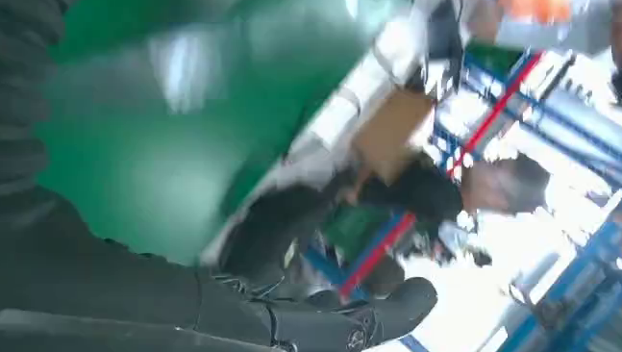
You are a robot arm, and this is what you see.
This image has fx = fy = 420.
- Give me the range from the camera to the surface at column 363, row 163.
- 45.0 in
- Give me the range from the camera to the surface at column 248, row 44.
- 20.5 in
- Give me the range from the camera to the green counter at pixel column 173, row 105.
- 19.2 in
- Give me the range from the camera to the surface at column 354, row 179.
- 45.8 in
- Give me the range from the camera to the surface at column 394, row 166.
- 43.9 in
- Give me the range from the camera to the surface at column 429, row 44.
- 40.0 in
